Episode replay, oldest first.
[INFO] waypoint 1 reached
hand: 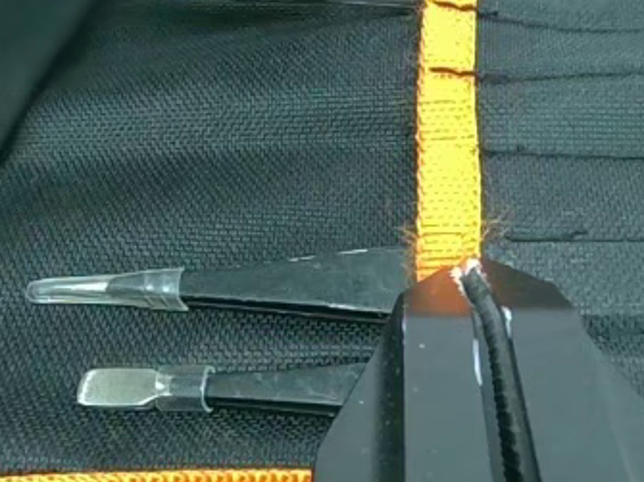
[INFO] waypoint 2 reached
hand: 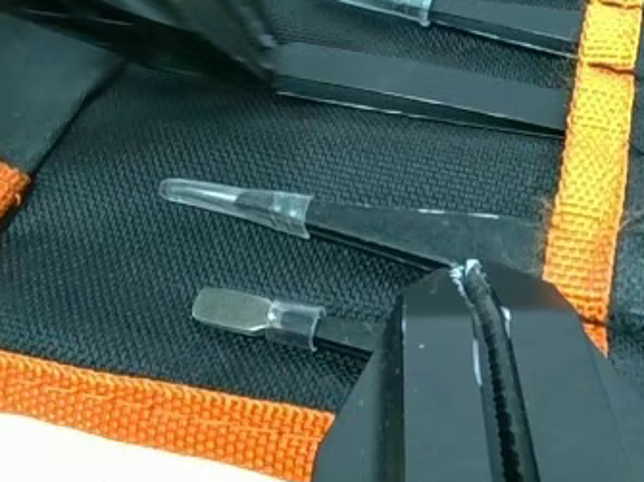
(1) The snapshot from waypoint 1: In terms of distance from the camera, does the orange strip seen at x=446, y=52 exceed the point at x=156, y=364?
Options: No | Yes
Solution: Yes
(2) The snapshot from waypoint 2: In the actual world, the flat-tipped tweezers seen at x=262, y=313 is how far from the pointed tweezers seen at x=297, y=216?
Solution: 17 mm
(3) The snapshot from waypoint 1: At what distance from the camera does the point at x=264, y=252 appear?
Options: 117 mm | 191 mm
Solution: 117 mm
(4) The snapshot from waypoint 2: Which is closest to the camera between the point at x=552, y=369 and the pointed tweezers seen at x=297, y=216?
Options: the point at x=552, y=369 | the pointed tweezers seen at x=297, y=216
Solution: the point at x=552, y=369
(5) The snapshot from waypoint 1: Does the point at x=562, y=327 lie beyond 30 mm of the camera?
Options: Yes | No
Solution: Yes
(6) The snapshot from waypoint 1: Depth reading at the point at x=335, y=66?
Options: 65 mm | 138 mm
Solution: 138 mm
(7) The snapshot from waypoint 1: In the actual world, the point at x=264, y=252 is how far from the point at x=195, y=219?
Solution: 14 mm
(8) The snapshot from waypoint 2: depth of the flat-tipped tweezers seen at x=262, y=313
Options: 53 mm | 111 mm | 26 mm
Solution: 111 mm
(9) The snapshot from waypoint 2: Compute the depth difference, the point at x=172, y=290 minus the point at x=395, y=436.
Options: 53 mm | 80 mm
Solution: 53 mm
